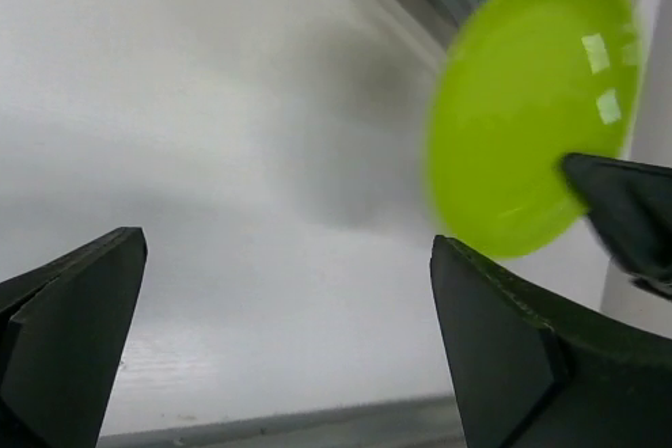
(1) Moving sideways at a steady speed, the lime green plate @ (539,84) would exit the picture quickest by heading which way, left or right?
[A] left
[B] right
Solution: B
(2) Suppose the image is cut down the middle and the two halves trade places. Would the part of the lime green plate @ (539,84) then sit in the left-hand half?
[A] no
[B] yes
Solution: B
